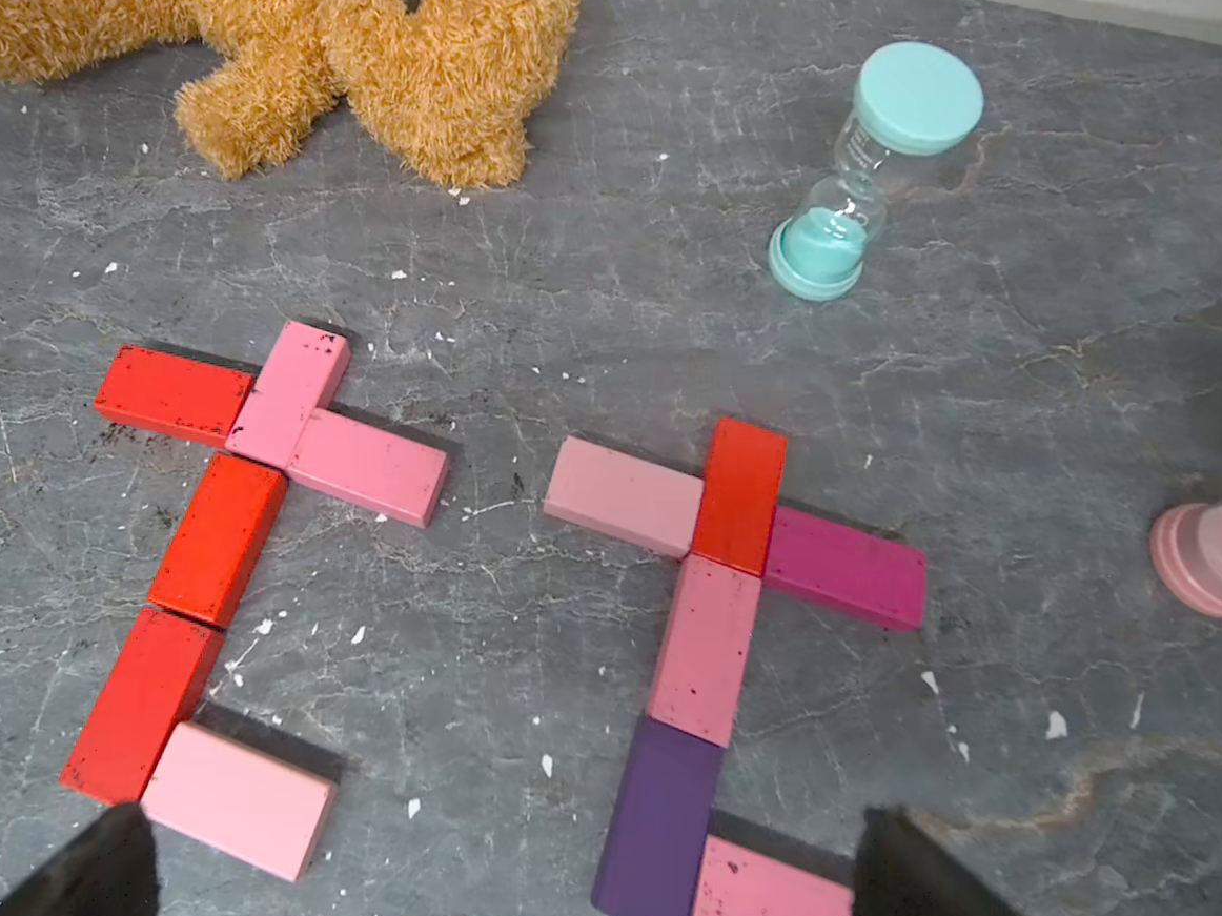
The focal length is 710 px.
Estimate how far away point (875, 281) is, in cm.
34.2
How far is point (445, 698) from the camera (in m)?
0.270
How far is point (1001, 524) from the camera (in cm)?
29.8
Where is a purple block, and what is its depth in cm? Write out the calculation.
Position in the image: (647, 879)
Edge pixels: (612, 818), (704, 843)
Span in pixels = √((704 - 612)² + (843 - 818)²) = 95 px
Real span ≈ 3.2 cm
Distance = focal length · real span / span in pixels = 710 · 3.2 / 95 = 23.9 cm
